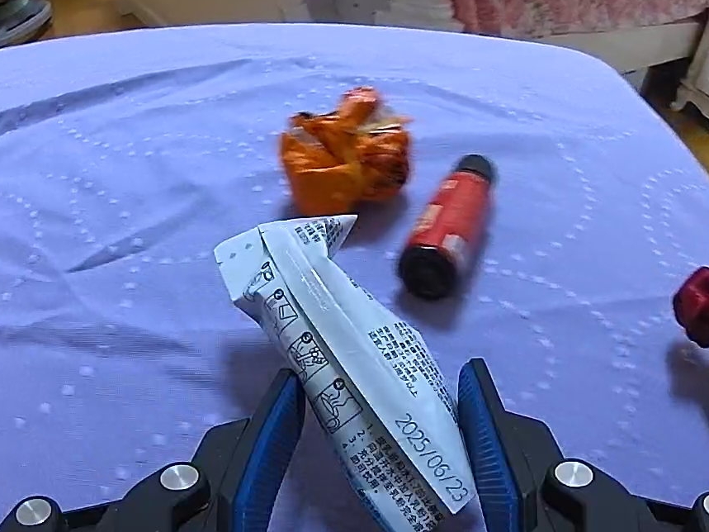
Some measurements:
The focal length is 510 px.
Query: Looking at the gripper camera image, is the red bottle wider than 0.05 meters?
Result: No
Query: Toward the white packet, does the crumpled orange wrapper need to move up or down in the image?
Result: Down
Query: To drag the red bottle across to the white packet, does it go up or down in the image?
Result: Down
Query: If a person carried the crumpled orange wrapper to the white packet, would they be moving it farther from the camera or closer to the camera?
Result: Closer
